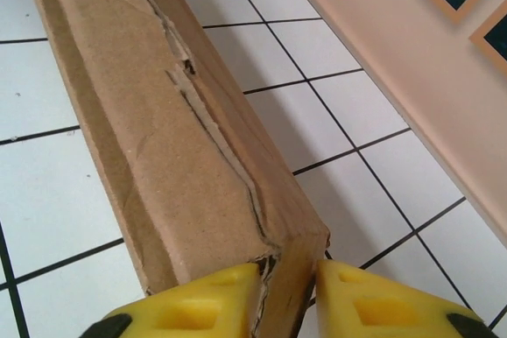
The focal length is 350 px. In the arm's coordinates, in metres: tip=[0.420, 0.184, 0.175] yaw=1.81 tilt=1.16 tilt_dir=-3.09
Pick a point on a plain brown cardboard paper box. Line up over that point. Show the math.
Plain brown cardboard paper box: at (207, 200)
Spot straight below the gripper: (287, 279)
Offset right in the image ≈ -0.025 m
Offset up in the image ≈ 0.017 m
Image right, in the arm's axes = (cos(yaw), sin(yaw)) = (cos(1.81), sin(1.81)) = (-0.237, 0.972)
Image up, in the arm's axes = (-sin(yaw), cos(yaw)) = (-0.972, -0.237)
Move = offset right × image right + offset up × image up = -0.025 × (-0.237, 0.972) + 0.017 × (-0.972, -0.237) = (-0.011, -0.028) m
Target = tip + move = (0.420, 0.184) + (-0.011, -0.028) = (0.409, 0.156) m
Distance to move = √((-0.011)² + (-0.028)²) = 0.030 m
Lined up before the move (within 0.02 m)? 0.030 ≥ 0.02, so no
